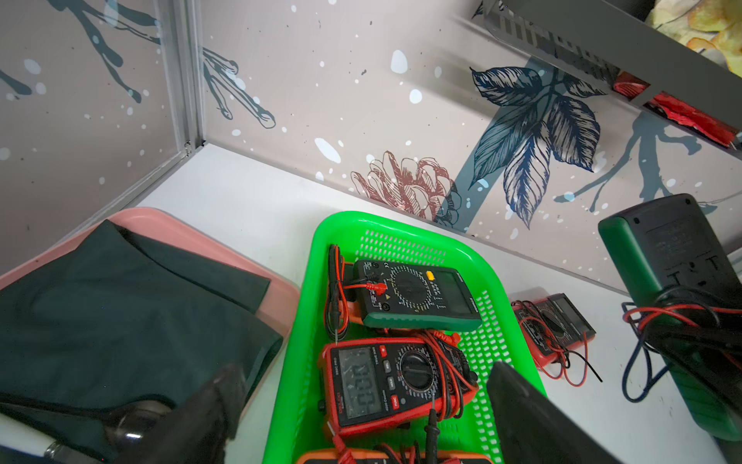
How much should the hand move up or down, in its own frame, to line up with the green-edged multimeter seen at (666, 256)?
2.7 cm down.
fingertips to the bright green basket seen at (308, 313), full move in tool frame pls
5.4 cm left, 9.0 cm down, 12.2 cm forward.
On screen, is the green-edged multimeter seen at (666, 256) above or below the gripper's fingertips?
Above.
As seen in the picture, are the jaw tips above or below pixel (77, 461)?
Above.
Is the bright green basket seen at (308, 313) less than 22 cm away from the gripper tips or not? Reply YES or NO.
YES.
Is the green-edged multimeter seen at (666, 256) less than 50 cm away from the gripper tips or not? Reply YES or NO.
YES.
